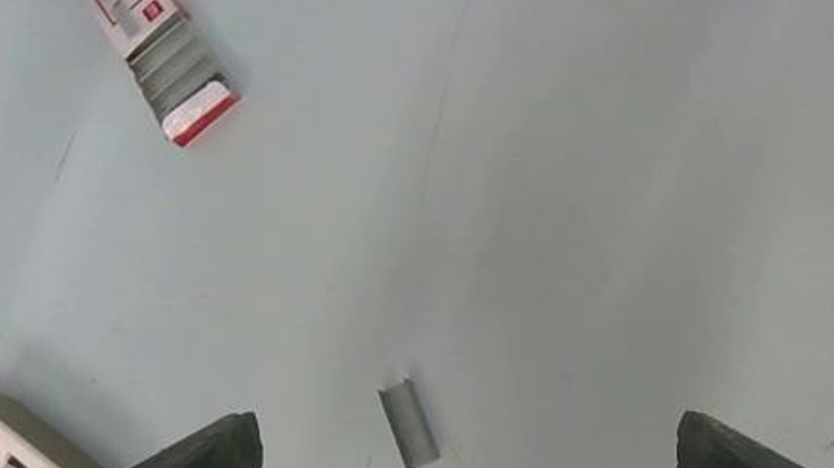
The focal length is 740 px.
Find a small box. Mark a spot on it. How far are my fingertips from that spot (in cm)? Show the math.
Where the fingertips would meet: at (465, 431), depth ≈ 14.9 cm
Small box: at (179, 76), depth ≈ 37.1 cm
Forward = object depth - fingertip depth = 37.1 - 14.9 = 22.2 cm
Right of the fingertips ≈ -14.6 cm
Down from the fingertips ≈ -15.4 cm
Straight-line distance = sqrt(forward^2 + right^2 + down^2) = sqrt(22.2^2 + (-14.6)^2 + (-15.4)^2) = 30.7 cm
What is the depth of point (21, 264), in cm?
38.6
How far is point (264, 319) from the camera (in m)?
0.337
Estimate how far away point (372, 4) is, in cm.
34.9
